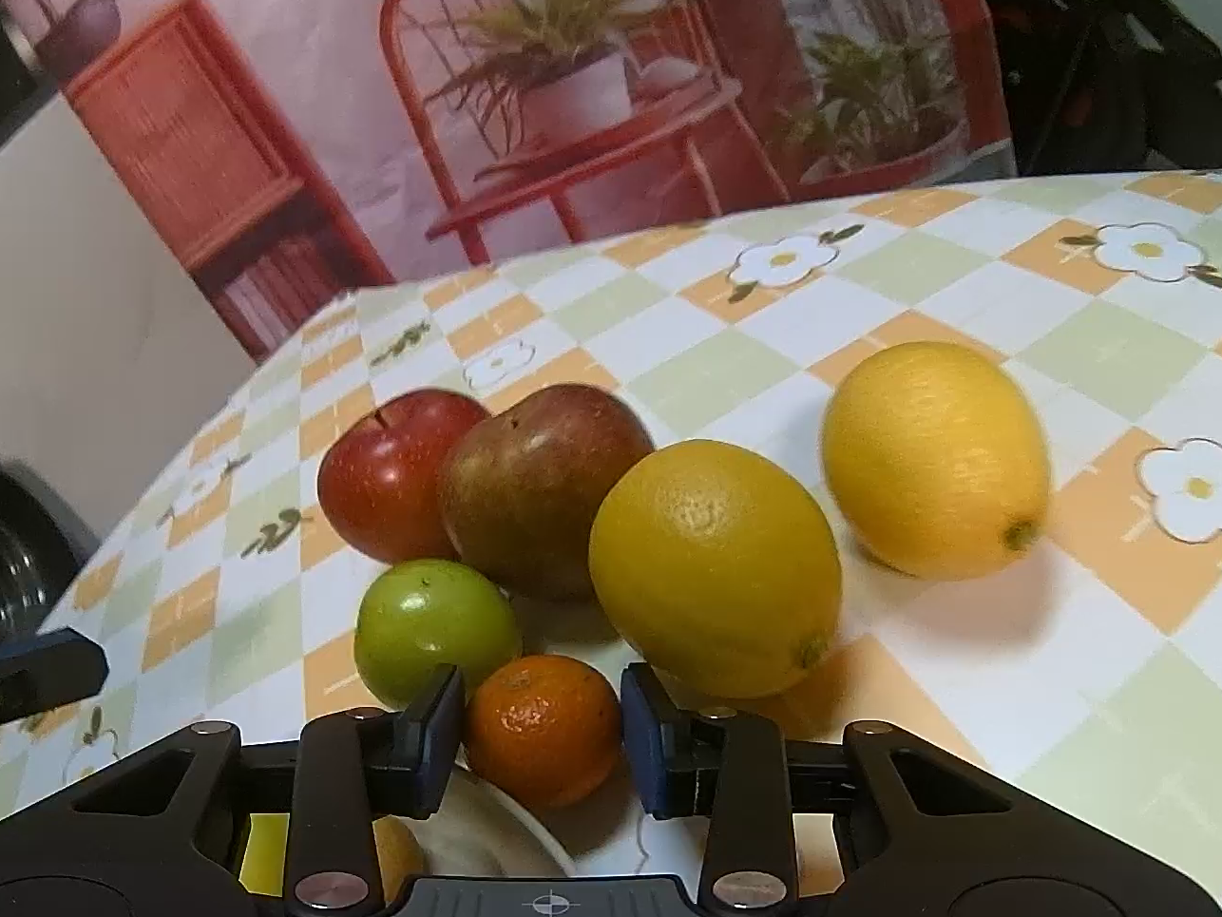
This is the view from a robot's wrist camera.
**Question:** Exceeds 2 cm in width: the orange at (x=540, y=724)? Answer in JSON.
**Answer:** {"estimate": true}

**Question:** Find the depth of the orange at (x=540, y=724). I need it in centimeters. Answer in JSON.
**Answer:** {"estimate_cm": 13.3}

